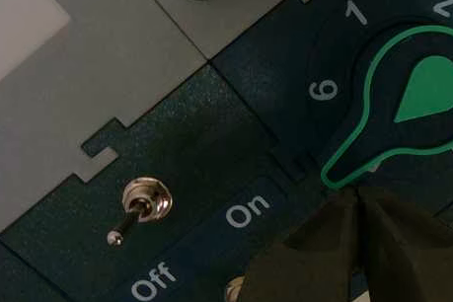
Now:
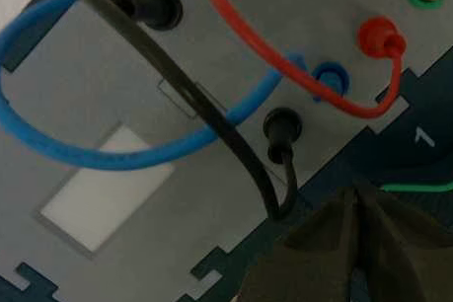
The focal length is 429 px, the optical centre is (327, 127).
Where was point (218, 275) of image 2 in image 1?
[114, 154]
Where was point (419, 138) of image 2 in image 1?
[350, 13]
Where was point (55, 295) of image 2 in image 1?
out of view
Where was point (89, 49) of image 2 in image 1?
out of view
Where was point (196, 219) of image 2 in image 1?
[92, 83]
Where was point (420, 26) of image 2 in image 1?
out of view
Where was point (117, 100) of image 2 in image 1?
out of view
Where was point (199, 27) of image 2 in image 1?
out of view
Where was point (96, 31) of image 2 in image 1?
out of view
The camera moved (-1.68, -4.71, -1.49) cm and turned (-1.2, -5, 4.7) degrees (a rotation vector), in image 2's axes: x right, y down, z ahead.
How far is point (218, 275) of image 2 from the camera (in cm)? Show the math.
Match in image 1: (114, 154)
Lens distortion: small
With the camera's turn undone = (114, 154) rotated by (1.2, 5, -4.7) degrees = (161, 159)
Parallax in y = 159 - 275 = -116 px
Pixels from centre = 159 - 127 = 32 px
Depth = (focal length * move down - pixels from centre * move ahead) / parallax = (429 * (-4.71) - 32 * (-1.49)) / (-116) = (-2020.59 - (-47.68)) / (-116) = -1972.91 / (-116) = 17.0 cm
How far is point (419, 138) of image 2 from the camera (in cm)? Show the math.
Match in image 1: (350, 13)
Lens distortion: small
With the camera's turn undone = (350, 13) rotated by (1.2, 5, -4.7) degrees = (378, -1)
Parallax in y = -1 - 138 = -139 px
Pixels from centre = -1 - 127 = -128 px
Depth = (focal length * move down - pixels from centre * move ahead) / parallax = (429 * (-4.71) - (-128) * (-1.49)) / (-139) = (-2020.59 - 190.72) / (-139) = -2211.31 / (-139) = 15.9 cm
